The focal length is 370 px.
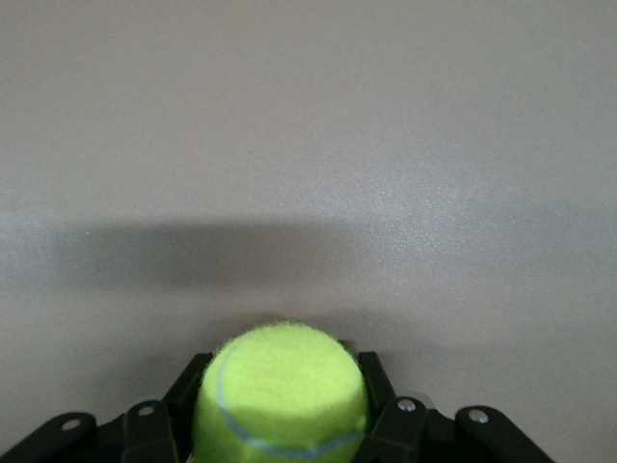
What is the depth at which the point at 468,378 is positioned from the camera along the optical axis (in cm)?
16.9

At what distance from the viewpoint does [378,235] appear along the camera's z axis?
17.0 centimetres

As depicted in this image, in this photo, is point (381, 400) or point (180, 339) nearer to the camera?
point (381, 400)

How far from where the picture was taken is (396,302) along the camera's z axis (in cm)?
17.0

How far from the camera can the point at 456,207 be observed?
0.560 feet

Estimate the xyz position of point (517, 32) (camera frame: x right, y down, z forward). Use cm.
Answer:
(9.6, -9.4, 17.2)

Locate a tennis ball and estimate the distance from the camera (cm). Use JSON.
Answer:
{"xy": [281, 395], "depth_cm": 11.5}

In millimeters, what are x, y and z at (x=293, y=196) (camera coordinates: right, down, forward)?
(-8, -17, 170)

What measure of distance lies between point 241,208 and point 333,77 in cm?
7.3

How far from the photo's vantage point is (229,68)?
170 mm

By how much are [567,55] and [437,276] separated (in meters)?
0.12

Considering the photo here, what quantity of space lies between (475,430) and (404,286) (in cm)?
7.7

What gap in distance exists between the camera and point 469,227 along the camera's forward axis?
0.17 meters

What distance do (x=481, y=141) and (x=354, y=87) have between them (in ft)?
0.21

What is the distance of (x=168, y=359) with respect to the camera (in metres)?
0.17

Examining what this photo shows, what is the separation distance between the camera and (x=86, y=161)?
16.9 centimetres

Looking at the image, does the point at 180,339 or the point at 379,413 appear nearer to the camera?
the point at 379,413
